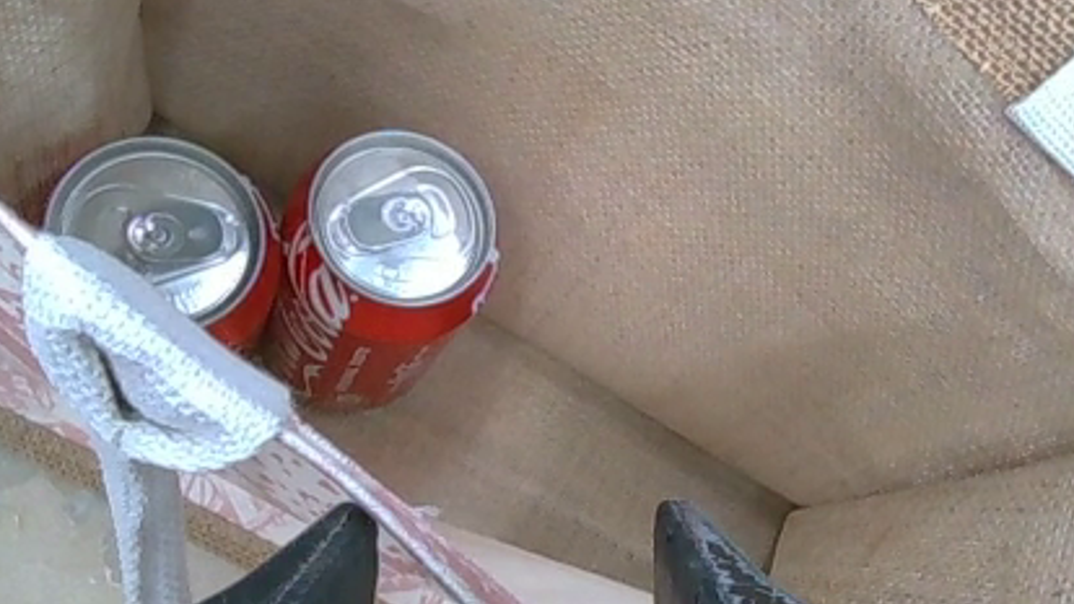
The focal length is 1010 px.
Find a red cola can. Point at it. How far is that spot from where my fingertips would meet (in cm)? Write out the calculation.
Where the fingertips would meet: pixel (514, 523), depth ≈ 14.8 cm
Red cola can: pixel (387, 229), depth ≈ 28.4 cm
Ahead = object depth - fingertip depth = 28.4 - 14.8 = 13.6 cm
Right of the fingertips ≈ -4.3 cm
Down from the fingertips ≈ -6.0 cm
Distance = √(ahead² + right² + down²) = √(13.6² + (-4.3)² + (-6.0)²) = 15.5 cm
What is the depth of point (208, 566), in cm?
35.2
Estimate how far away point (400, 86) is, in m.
0.326
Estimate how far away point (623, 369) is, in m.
0.394
